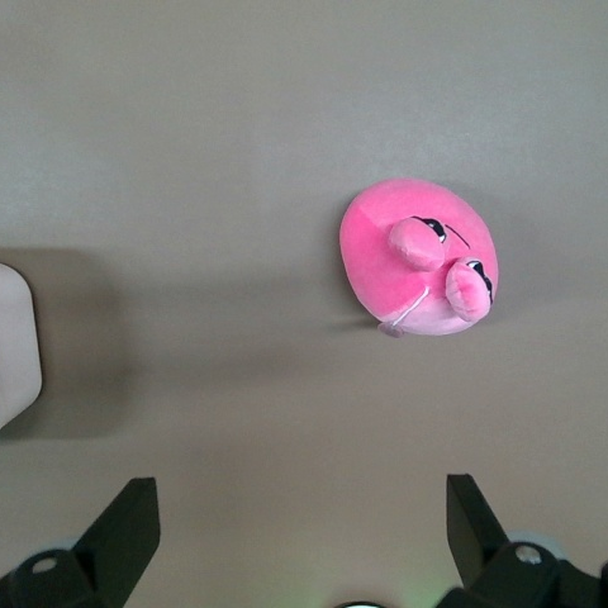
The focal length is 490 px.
| object width the toy at (417, 250) | 15 cm |
| the toy at (417, 250) observed depth | 41 cm |
